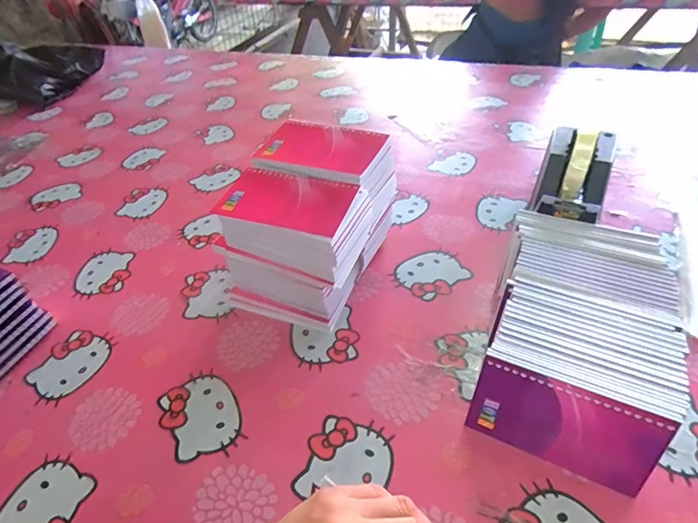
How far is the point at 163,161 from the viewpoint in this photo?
76.0 centimetres

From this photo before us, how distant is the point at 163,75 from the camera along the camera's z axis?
1.103 metres

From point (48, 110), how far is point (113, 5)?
0.863m

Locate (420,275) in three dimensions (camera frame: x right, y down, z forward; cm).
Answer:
(8.6, 1.8, 51.2)

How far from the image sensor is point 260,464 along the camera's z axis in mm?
359

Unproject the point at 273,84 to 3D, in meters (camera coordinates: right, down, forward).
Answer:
(-0.184, -0.430, 0.999)

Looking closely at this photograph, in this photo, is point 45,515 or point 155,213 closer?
point 45,515

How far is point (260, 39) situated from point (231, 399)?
2641mm

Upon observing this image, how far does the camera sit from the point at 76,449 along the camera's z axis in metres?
0.371

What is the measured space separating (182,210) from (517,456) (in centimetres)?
54.4

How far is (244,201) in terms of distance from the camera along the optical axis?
0.409 metres

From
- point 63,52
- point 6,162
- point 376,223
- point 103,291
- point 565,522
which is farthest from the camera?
point 63,52

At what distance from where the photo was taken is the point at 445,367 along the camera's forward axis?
16.65 inches

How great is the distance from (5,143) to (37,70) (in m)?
0.222

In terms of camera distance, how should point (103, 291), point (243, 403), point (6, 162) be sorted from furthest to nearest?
point (6, 162) → point (103, 291) → point (243, 403)

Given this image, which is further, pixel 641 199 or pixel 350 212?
pixel 641 199

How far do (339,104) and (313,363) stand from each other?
646mm

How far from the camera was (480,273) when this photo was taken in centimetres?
50.8

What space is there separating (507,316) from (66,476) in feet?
1.356

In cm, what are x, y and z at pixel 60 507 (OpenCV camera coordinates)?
(-24.4, 20.7, 33.7)

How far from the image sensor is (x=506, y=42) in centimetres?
152.9

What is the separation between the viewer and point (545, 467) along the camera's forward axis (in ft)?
1.151

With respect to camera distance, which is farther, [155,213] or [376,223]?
[155,213]
